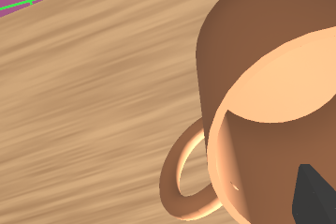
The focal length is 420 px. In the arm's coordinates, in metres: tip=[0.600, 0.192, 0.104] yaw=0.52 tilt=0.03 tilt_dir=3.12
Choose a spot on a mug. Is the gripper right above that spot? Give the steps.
Mug: at (315, 110)
Spot straight below the gripper: (152, 39)
Gap right in the image: about 0.095 m
Gap up in the image: about -0.039 m
Image right, in the arm's axes = (cos(yaw), sin(yaw)) = (cos(0.52), sin(0.52)) = (0.868, 0.497)
Image up, in the arm's axes = (-sin(yaw), cos(yaw)) = (-0.497, 0.868)
Move = gap right * image right + gap up * image up = 0.095 * (0.868, 0.497) + (-0.039) * (-0.497, 0.868) = (0.102, 0.013) m
Target = tip + move = (0.600, 0.192) + (0.102, 0.013) = (0.702, 0.205) m
Distance to move = sqrt(0.102^2 + 0.013^2) = 0.103 m
Lined up (within 0.02 m)? 0.103 >= 0.02, so no
